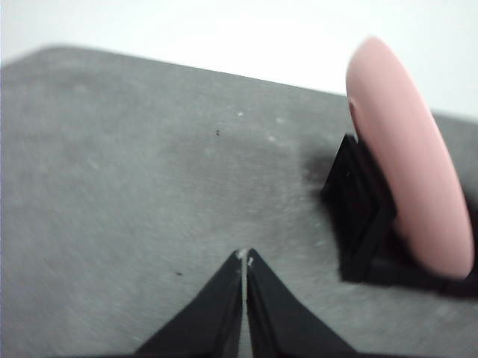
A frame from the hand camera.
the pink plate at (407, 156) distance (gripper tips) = 14cm
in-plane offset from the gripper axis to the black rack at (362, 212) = right: 9cm; down: 5cm
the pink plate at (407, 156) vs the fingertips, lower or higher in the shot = higher
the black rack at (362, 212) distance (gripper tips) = 18cm
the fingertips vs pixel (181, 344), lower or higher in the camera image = higher
